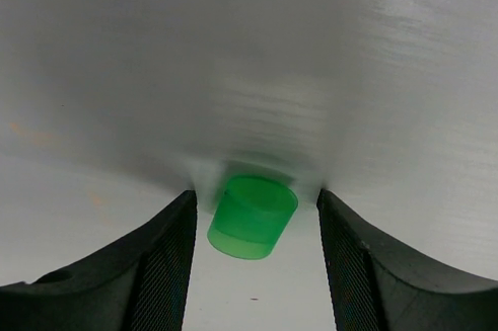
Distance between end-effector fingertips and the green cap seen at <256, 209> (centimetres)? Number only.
1.6
